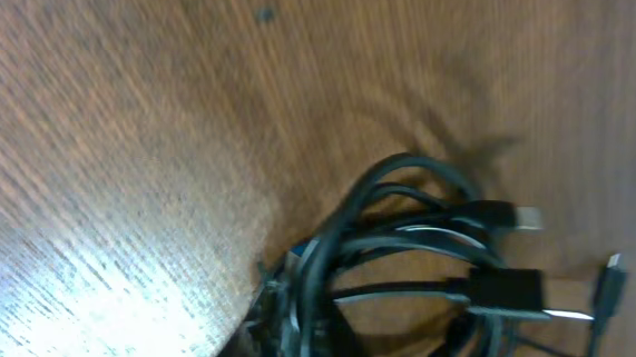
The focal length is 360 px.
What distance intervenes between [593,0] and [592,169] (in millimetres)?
69

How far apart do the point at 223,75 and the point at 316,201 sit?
49mm

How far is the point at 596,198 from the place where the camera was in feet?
0.54

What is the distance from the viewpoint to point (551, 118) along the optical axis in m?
0.14

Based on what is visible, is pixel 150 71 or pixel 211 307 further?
pixel 211 307

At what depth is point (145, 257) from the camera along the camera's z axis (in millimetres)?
107

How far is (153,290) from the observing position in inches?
4.42

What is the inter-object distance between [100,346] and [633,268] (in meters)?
0.26

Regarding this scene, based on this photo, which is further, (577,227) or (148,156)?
(577,227)

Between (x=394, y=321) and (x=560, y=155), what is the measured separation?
9.5cm

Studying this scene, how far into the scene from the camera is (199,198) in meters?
0.10

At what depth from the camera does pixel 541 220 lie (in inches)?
6.25

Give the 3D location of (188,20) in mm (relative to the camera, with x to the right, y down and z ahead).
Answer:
(-31, -38, 85)

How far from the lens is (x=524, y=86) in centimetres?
12.6

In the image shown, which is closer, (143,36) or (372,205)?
(143,36)

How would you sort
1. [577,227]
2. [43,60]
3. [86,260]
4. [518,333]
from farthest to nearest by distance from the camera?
1. [518,333]
2. [577,227]
3. [86,260]
4. [43,60]

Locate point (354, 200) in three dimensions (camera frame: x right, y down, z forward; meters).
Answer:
(0.012, 0.007, 0.118)

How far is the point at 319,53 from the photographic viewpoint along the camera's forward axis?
0.10 m

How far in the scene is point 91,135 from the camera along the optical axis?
3.49 inches

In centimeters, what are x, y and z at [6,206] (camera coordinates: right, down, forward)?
(-8.0, 0.7, 8.9)

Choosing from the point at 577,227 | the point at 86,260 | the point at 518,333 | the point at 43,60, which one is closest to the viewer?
the point at 43,60

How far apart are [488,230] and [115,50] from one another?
0.415 ft

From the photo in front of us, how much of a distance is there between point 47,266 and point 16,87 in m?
0.05
